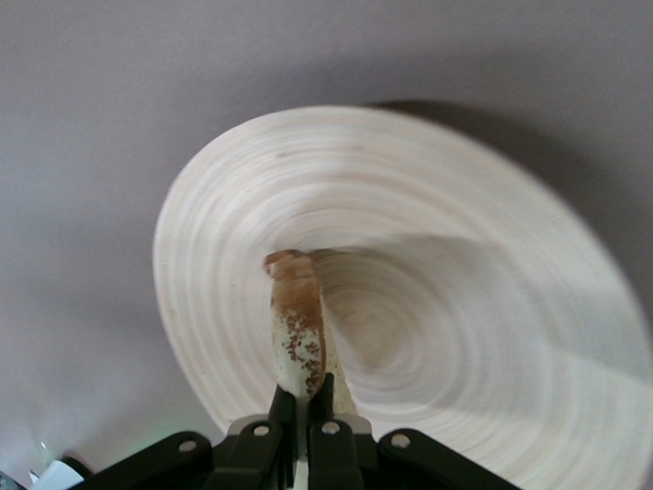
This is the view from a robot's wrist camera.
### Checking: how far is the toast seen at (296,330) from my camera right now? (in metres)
0.142

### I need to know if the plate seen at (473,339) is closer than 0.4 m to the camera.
Yes

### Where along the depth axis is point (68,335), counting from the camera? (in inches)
20.3

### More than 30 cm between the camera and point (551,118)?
No

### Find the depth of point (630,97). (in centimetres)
17.1

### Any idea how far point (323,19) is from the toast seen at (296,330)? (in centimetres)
16.5

